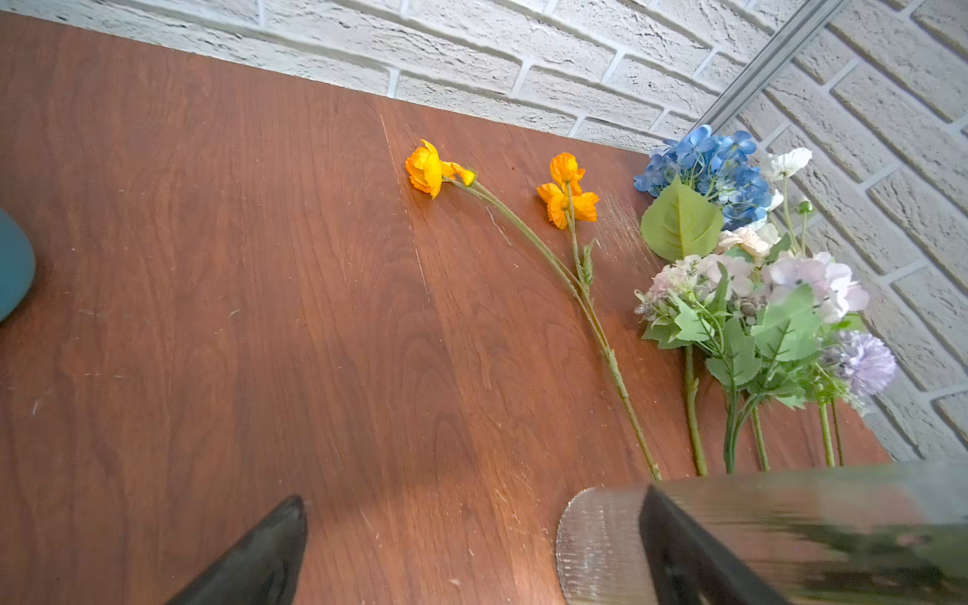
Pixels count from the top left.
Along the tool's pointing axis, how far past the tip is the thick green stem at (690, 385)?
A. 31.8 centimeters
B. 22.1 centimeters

B

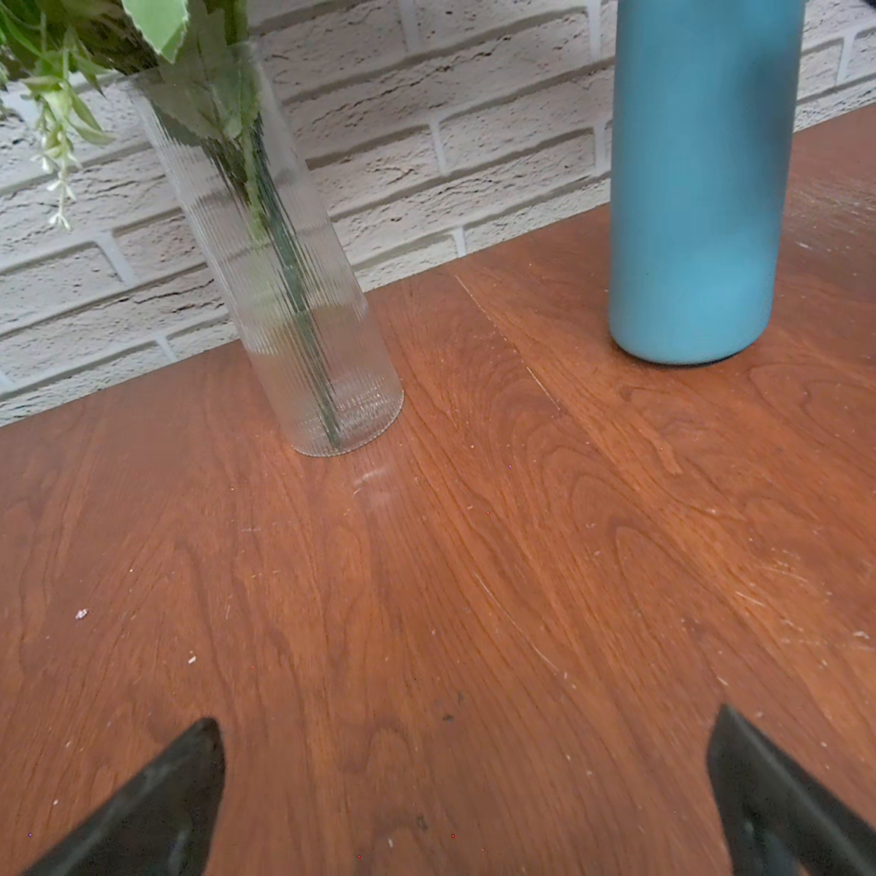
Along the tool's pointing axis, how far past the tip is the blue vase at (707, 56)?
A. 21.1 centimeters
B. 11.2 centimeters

A

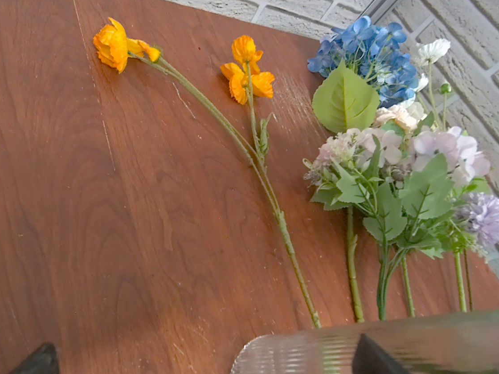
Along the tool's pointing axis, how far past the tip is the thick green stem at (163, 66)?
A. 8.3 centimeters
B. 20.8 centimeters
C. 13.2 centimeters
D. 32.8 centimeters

D

